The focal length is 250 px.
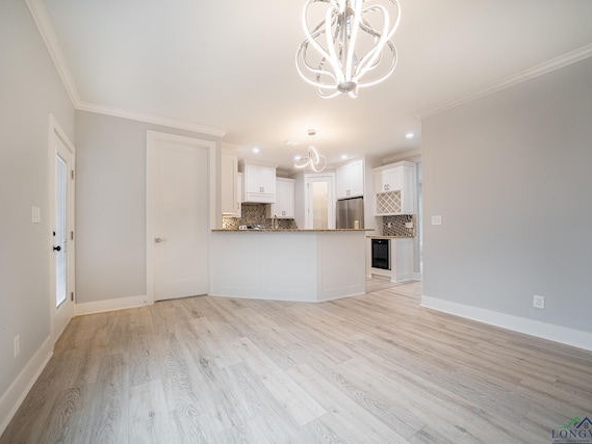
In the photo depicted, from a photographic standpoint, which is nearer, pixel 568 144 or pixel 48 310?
pixel 48 310

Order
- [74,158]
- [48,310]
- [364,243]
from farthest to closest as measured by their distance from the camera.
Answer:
[364,243] > [74,158] > [48,310]

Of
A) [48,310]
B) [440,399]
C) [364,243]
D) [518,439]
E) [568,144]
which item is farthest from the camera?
[364,243]

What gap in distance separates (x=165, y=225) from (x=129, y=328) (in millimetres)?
1486

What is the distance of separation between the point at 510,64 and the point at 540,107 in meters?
0.52

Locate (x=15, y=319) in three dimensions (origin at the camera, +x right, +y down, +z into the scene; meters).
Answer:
(-1.70, 0.59, 1.45)

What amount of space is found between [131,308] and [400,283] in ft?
14.5

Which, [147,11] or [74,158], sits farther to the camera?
[74,158]

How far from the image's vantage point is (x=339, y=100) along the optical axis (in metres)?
3.11

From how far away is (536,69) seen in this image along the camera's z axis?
2.50 metres

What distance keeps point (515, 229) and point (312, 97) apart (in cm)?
262

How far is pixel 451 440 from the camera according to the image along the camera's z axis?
1261 mm

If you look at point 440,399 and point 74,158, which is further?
point 74,158

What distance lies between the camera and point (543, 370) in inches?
75.1

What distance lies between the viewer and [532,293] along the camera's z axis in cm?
256

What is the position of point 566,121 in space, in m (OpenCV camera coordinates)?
(2.47, -0.93, 2.38)

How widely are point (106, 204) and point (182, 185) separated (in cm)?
99

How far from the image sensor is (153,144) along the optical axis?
3425mm

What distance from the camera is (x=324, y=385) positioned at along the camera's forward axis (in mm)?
1671

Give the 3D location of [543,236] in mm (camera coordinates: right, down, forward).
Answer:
(2385, 140, 2504)

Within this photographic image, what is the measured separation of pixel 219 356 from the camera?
6.63 ft

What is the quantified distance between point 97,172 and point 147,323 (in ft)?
6.49

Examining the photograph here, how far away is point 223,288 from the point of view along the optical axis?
3.80 m
